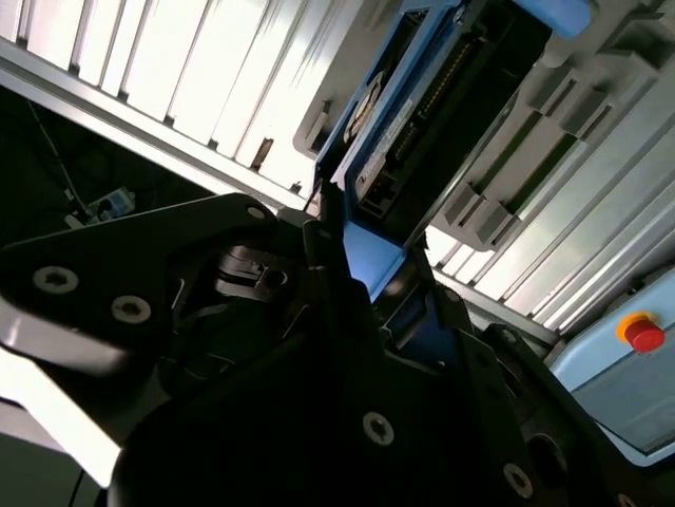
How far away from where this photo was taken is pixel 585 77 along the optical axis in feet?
1.029

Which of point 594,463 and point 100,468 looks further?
point 594,463

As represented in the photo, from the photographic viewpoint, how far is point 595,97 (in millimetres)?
310

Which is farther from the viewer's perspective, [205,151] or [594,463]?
[205,151]

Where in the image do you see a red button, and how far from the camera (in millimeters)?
(642, 335), 376 millimeters

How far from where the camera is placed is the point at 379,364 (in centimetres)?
7.7

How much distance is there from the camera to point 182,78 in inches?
12.97

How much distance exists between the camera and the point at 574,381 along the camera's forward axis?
1.411ft

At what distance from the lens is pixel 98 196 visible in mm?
1242

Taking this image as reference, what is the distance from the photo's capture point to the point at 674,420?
18.16 inches

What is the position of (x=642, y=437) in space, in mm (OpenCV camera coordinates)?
(355, 216, 478)

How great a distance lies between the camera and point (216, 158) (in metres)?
0.361

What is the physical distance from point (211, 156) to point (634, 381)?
0.480 m

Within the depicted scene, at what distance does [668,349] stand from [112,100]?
563mm

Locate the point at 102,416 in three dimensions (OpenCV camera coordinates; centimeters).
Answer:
(-3.4, 2.4, 6.1)

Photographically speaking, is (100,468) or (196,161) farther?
(196,161)

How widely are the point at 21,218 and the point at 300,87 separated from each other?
1337mm

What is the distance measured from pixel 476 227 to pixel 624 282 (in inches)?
6.92
